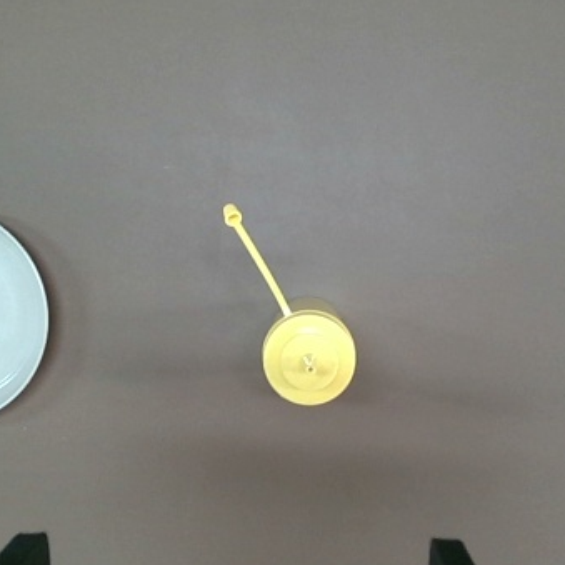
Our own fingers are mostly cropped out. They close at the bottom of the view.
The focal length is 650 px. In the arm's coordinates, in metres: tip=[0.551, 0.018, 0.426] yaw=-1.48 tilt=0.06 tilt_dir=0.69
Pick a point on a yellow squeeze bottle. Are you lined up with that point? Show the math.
Yellow squeeze bottle: at (309, 354)
Where the gripper would land: (280, 382)
Offset right in the image: about 0.020 m
Offset up in the image: about 0.019 m
Image right, in the arm's axes = (cos(yaw), sin(yaw)) = (cos(-1.48), sin(-1.48)) = (0.091, -0.996)
Image up, in the arm's axes = (-sin(yaw), cos(yaw)) = (0.996, 0.091)
Move = offset right * image right + offset up * image up = 0.020 * (0.091, -0.996) + 0.019 * (0.996, 0.091) = (0.021, -0.018) m
Goal = tip + move = (0.551, 0.018) + (0.021, -0.018) = (0.572, 0.000) m
Distance to move = sqrt(0.021^2 + (-0.018)^2) = 0.028 m
Lined up (within 0.02 m)? 0.028 >= 0.02, so no
